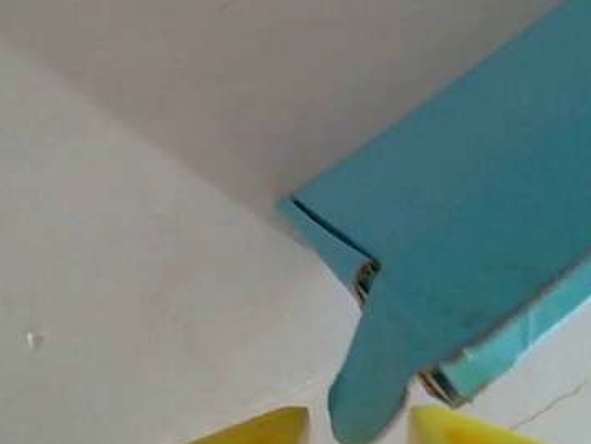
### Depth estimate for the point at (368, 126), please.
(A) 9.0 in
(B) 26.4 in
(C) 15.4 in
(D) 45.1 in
(A)

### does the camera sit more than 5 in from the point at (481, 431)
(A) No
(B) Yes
(A)

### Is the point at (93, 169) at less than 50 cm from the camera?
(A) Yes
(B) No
(A)

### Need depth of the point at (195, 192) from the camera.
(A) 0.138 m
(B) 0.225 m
(B)

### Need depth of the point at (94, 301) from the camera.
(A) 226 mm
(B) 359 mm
(A)

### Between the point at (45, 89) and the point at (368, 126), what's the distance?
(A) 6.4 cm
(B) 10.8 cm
(B)

